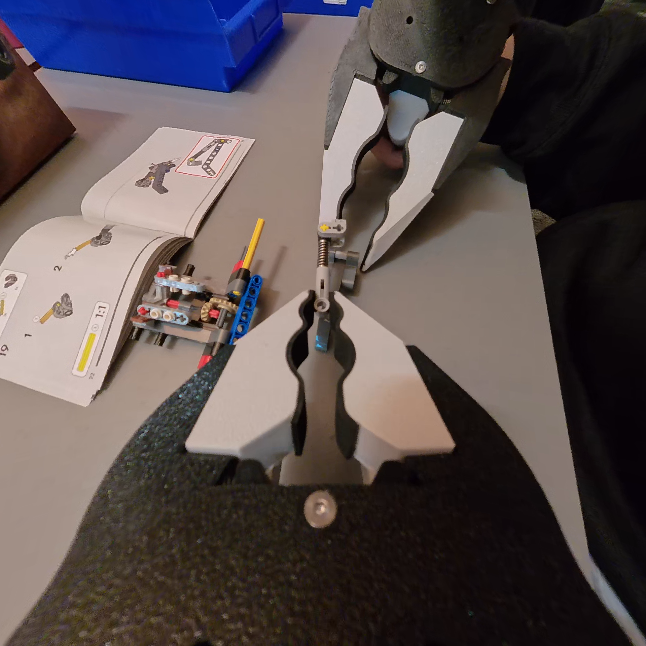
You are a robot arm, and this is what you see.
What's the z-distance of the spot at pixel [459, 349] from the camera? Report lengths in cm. 17.2
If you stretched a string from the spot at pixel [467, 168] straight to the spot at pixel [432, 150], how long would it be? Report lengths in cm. 11.8
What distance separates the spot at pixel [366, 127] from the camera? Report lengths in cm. 16.5
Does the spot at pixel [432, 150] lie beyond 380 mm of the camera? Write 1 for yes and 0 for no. 0
